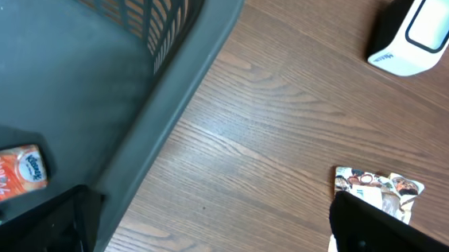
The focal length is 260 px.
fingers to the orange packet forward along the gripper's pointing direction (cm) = 14.6
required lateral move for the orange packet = left
